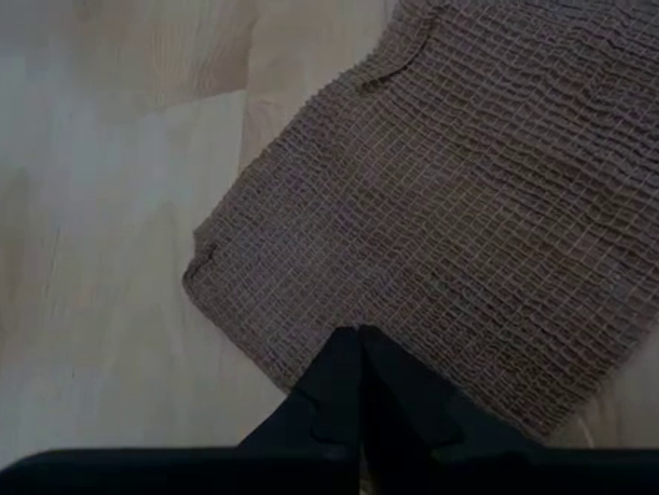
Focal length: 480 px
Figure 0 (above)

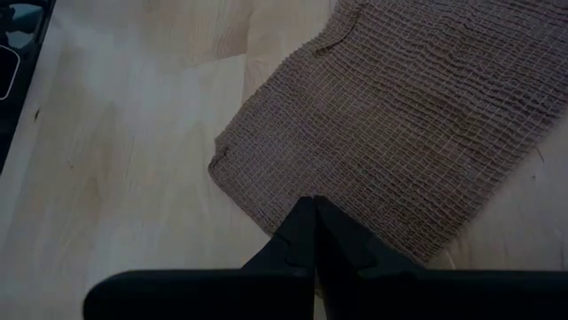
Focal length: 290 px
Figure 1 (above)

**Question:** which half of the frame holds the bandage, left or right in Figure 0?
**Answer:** right

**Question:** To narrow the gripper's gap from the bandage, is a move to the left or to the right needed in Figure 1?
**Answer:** right

